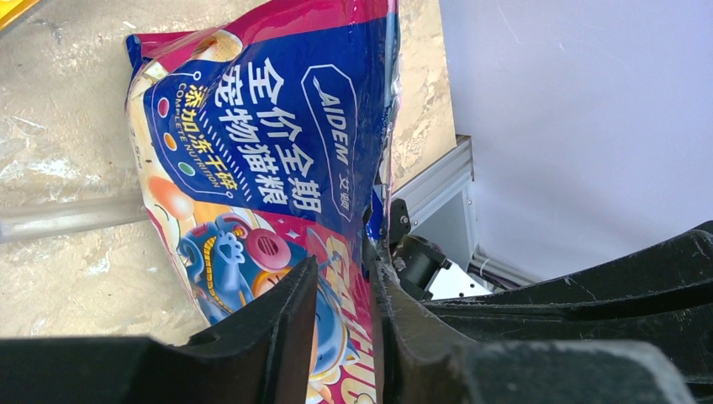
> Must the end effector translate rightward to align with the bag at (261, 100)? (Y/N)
N
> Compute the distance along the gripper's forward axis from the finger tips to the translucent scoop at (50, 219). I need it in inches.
4.7 in
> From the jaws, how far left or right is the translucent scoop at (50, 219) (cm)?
left by 26.5 cm
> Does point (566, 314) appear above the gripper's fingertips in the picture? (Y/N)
N
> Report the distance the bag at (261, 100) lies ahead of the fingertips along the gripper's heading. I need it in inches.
2.8 in
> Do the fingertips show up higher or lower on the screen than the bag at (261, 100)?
lower
